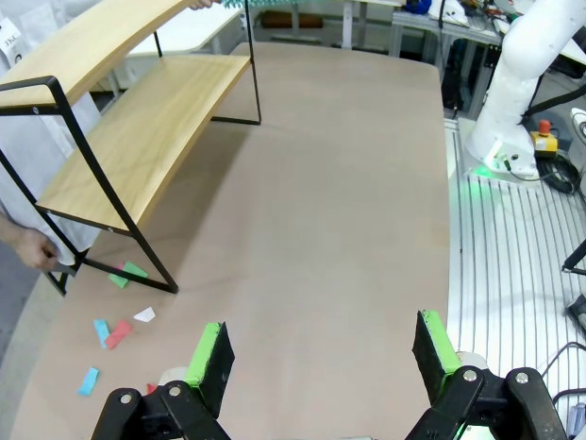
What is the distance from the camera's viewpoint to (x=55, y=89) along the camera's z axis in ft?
0.70

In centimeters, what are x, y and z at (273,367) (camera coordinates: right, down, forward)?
(-2.6, 19.3, 41.9)

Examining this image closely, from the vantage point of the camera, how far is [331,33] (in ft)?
10.08

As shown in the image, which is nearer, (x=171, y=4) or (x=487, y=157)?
(x=171, y=4)

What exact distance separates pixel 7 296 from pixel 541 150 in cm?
248.7

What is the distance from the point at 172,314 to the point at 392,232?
0.36m

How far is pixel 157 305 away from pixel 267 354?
0.597 ft

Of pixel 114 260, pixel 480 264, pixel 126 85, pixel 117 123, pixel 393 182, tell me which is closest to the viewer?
pixel 117 123

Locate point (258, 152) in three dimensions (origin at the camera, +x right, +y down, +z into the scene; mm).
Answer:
(-68, -132, 659)

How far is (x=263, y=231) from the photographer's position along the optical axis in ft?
1.80

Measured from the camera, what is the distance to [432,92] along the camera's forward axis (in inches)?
30.82

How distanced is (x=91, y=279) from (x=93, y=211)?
0.620ft

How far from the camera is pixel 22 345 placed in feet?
4.15

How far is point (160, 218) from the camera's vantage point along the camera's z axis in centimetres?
57.3

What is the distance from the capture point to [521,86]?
0.62 m

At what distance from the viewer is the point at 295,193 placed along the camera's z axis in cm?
59.3

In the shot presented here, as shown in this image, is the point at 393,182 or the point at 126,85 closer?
the point at 393,182

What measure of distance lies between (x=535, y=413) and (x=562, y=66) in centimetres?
272.0

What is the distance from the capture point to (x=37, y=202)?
393 mm

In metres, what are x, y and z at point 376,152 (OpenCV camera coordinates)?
(0.164, -0.132, 0.648)

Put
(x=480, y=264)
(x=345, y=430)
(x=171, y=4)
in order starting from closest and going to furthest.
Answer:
(x=171, y=4)
(x=345, y=430)
(x=480, y=264)

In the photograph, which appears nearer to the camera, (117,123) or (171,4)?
(171,4)

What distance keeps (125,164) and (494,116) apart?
802 mm
